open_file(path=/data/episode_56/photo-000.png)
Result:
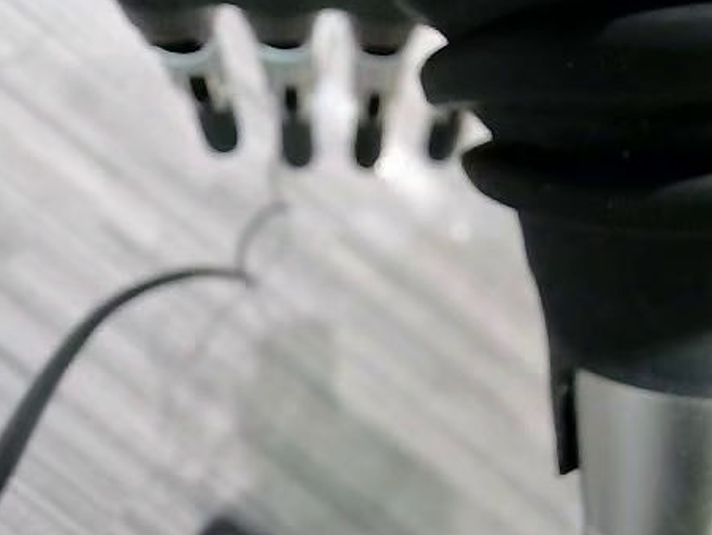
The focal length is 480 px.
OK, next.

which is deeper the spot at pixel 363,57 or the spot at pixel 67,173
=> The spot at pixel 67,173.
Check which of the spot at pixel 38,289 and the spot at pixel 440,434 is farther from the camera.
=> The spot at pixel 440,434.
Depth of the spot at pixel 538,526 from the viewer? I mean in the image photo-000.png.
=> 62.7 centimetres.
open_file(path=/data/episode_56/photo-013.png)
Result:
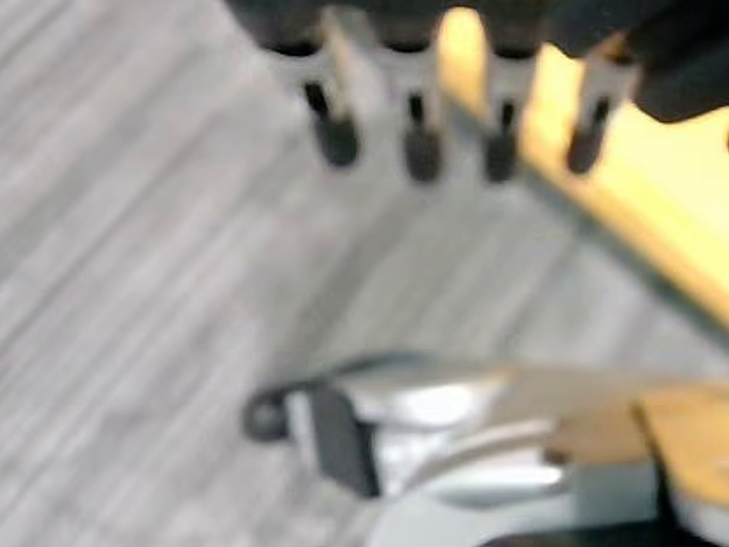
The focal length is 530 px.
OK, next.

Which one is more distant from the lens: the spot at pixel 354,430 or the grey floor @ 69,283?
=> The grey floor @ 69,283.
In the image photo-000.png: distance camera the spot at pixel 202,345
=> 55.3 centimetres.
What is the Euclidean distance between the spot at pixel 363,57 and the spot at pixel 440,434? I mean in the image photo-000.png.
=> 58.0 centimetres.
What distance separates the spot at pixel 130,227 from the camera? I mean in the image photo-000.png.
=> 55.2 centimetres.
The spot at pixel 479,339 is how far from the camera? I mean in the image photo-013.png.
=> 53.5 centimetres.
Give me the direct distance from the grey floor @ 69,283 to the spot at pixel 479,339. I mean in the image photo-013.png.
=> 39.3 centimetres.
